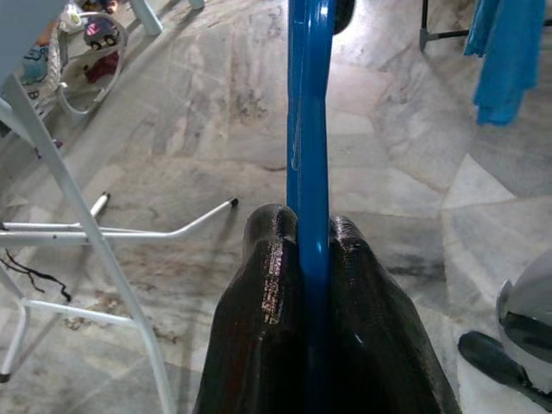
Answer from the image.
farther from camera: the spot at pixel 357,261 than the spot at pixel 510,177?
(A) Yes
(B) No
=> (B)
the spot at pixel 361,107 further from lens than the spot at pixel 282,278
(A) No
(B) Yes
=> (B)
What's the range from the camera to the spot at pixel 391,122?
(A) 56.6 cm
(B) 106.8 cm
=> (B)
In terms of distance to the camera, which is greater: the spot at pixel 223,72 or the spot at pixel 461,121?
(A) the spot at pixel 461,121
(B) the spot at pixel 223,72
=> (B)
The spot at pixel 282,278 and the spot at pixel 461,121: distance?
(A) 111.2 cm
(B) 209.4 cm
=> (A)
